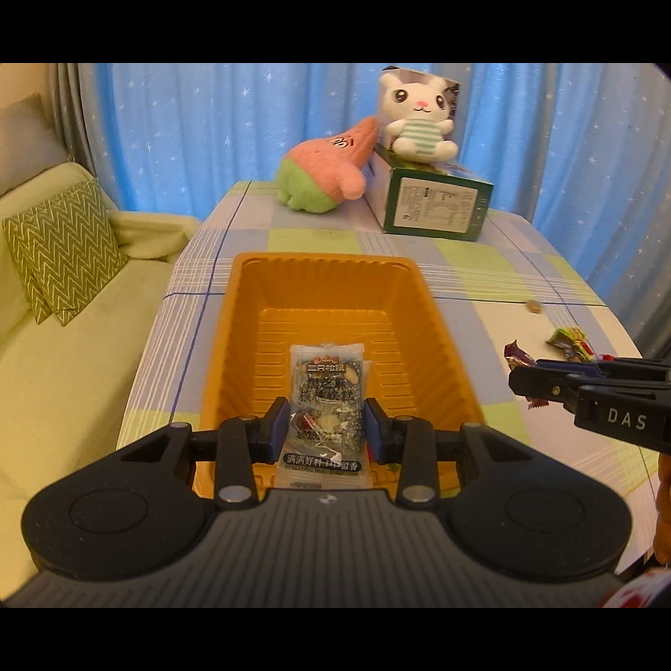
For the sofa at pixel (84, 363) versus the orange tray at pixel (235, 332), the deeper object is the sofa.
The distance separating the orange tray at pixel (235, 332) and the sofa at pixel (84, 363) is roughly 708 millimetres.
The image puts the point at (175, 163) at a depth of 942 millimetres.
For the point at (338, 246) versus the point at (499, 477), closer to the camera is the point at (499, 477).
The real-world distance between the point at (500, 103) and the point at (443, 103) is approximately 411 millimetres.
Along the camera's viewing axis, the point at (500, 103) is 613 millimetres out.
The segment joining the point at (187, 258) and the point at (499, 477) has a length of 486 millimetres.
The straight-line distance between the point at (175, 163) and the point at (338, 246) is 867 millimetres.
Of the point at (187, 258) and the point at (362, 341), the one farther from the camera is the point at (187, 258).
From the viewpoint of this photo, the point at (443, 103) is 427 millimetres away.
